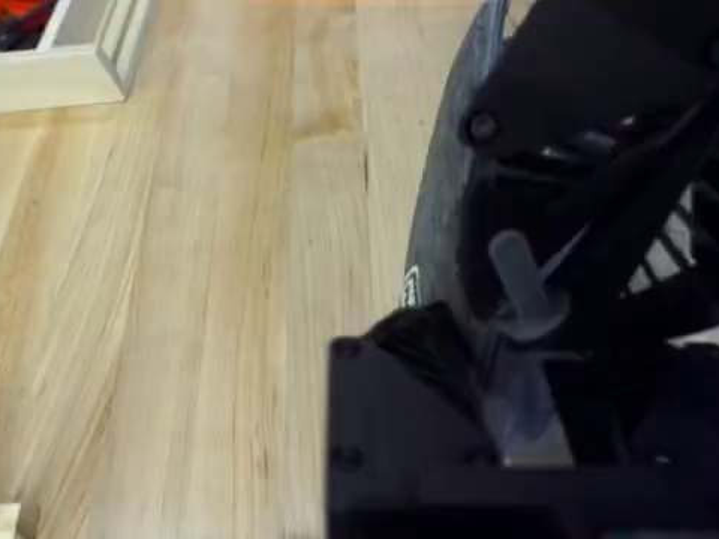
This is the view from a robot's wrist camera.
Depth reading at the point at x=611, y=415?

approximately 14.5 centimeters

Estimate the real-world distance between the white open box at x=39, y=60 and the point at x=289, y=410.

approximately 28.6 centimeters

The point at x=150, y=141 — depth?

approximately 36.6 centimeters

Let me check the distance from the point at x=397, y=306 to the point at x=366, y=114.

approximately 14.2 centimeters

